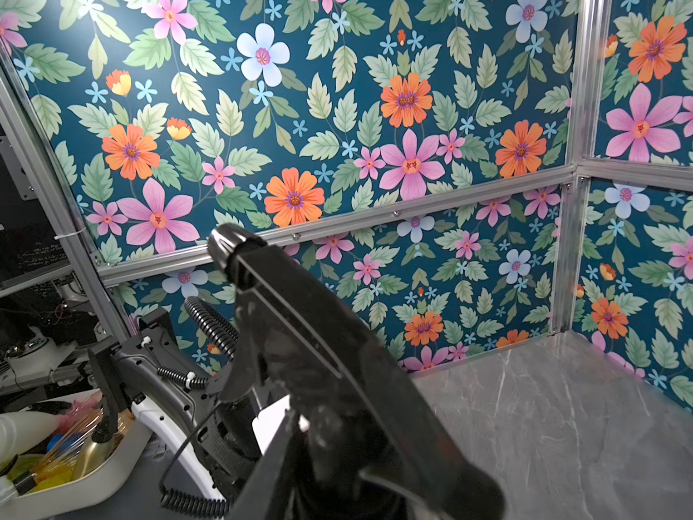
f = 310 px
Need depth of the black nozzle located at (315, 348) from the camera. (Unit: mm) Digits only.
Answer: 70
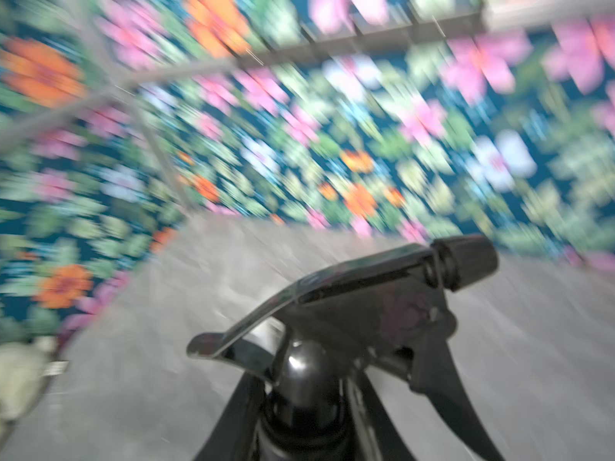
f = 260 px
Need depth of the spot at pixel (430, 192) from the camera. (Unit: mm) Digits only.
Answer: 534
